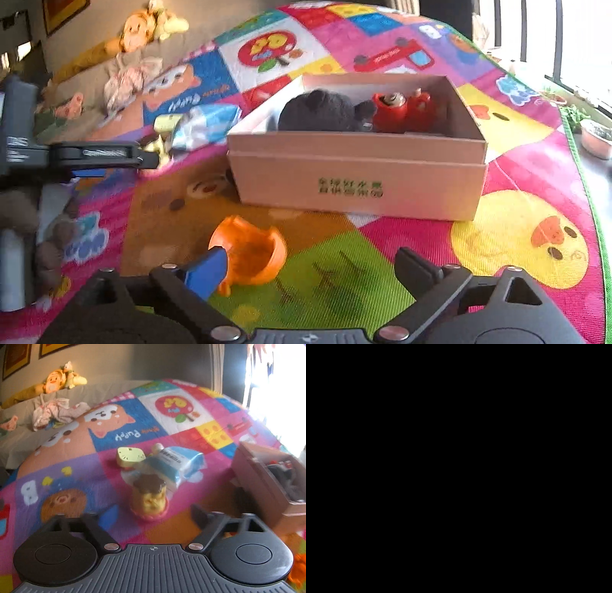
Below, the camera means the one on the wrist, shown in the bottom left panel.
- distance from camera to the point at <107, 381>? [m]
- 1.100 m
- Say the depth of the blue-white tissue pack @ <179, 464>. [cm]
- 21.8 cm
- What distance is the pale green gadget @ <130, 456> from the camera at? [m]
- 0.266 m
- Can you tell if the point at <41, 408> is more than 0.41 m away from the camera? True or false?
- true
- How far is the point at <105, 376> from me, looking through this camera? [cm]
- 108.0 cm
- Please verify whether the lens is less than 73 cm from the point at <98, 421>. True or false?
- true
